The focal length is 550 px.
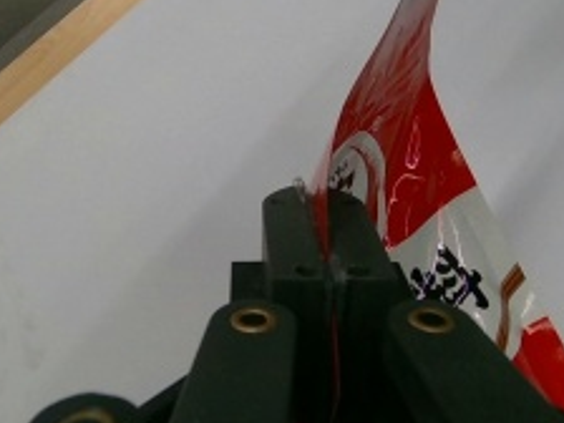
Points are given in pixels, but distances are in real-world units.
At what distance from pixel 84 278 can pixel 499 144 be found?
0.249 metres

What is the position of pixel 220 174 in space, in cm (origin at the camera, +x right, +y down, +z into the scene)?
(-3.9, -2.3, 33.7)

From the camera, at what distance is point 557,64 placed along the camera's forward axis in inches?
12.71

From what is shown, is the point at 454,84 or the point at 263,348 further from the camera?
the point at 454,84

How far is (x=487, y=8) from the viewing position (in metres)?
0.357

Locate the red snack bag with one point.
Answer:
[404, 169]

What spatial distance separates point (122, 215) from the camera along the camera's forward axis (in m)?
0.338

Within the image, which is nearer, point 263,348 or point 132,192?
point 263,348

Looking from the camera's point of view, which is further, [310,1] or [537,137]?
[310,1]

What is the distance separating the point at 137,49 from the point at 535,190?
0.976 feet

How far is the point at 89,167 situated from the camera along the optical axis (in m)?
0.365

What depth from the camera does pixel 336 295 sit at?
83 millimetres

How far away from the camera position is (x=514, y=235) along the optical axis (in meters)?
0.277

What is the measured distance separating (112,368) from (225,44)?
23.8 centimetres

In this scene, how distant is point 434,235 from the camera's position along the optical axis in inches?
7.01

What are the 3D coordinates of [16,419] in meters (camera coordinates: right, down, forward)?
(-0.143, 0.111, 0.286)

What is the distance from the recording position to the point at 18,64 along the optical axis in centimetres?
47.5

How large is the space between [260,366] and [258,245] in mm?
243
